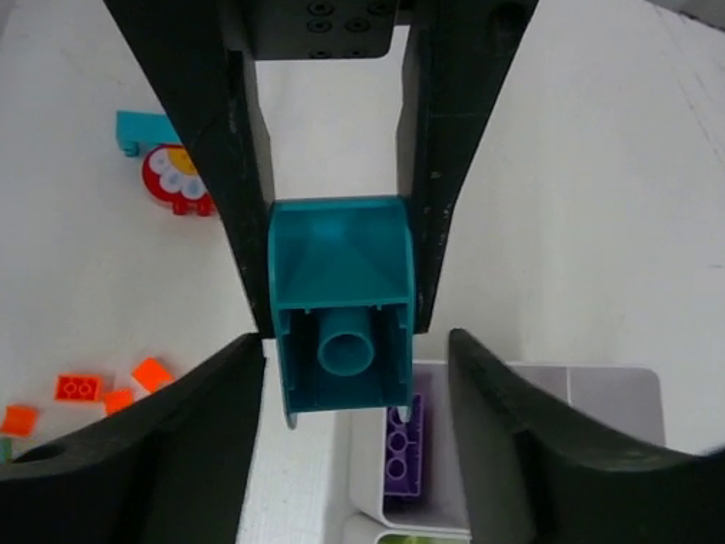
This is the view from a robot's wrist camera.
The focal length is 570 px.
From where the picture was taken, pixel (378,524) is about 12.6 inches away.
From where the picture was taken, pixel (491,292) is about 17.9 inches away.
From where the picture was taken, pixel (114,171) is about 15.3 inches away.
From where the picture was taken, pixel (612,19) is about 22.8 inches away.
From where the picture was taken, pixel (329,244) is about 5.4 inches away.
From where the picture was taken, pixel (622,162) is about 20.9 inches away.
